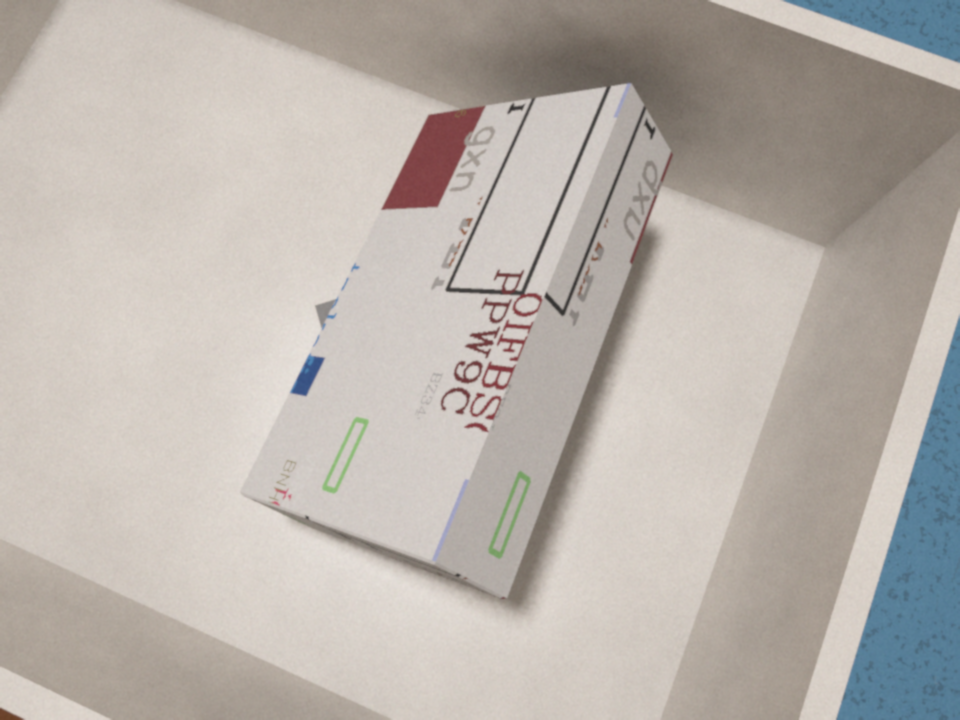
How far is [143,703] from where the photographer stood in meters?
0.214

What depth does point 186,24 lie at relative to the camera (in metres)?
0.370

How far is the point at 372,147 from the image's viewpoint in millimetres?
356

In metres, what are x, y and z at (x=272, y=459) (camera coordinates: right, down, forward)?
(-0.069, 0.033, 0.268)

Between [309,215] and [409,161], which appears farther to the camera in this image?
[309,215]

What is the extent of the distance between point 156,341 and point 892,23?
359mm

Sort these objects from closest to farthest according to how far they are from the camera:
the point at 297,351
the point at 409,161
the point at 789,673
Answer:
the point at 789,673
the point at 409,161
the point at 297,351

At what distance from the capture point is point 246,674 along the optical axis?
280 mm

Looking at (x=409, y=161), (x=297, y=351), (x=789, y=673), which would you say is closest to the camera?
(x=789, y=673)

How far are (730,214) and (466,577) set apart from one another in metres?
0.210

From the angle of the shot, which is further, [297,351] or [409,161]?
[297,351]

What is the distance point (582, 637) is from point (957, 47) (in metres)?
0.313

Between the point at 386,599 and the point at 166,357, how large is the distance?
0.135 metres

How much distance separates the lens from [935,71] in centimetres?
23.2

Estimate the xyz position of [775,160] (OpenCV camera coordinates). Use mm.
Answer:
(110, -74, 299)

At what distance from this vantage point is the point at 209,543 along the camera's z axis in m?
0.319

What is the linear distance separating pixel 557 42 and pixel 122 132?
0.201 m

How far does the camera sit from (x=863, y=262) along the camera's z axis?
28.5cm

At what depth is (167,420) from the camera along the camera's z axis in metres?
0.330

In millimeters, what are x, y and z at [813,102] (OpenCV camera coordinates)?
(108, -84, 261)

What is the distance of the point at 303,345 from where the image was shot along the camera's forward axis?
1.102 feet

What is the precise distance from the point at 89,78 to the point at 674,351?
0.288 meters
